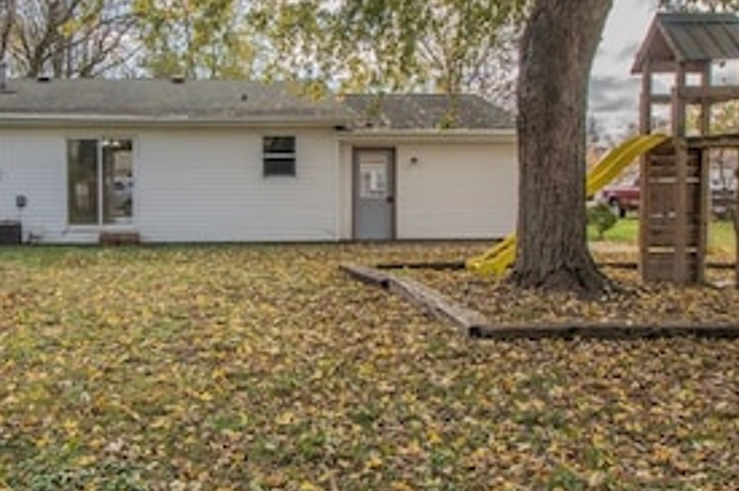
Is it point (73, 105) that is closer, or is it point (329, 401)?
point (329, 401)

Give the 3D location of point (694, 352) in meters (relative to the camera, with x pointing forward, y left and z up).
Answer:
(6.03, -2.25, -0.76)

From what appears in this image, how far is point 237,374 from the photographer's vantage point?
491cm

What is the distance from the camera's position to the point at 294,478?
11.1 ft

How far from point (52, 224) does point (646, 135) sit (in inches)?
398

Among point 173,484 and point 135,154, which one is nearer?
point 173,484

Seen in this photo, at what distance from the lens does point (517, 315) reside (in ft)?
22.5

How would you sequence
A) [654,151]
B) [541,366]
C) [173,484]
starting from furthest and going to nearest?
1. [654,151]
2. [541,366]
3. [173,484]

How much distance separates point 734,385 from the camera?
17.2 ft

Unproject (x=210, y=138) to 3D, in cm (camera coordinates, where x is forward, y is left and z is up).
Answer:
(1448, 315, 210)

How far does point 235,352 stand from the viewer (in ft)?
18.0

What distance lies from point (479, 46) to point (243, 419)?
26.6 ft

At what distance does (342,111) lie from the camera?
1481 centimetres

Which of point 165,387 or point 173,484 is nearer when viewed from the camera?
point 173,484

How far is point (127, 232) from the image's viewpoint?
554 inches

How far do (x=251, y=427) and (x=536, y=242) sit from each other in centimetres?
486

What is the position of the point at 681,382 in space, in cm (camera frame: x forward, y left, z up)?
(523, -187, -85)

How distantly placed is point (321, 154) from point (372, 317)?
859 cm

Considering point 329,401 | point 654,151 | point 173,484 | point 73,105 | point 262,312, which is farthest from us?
point 73,105

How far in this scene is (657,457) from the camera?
12.8ft

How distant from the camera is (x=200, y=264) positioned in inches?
428

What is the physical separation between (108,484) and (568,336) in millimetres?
4060

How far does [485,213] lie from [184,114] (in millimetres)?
6543
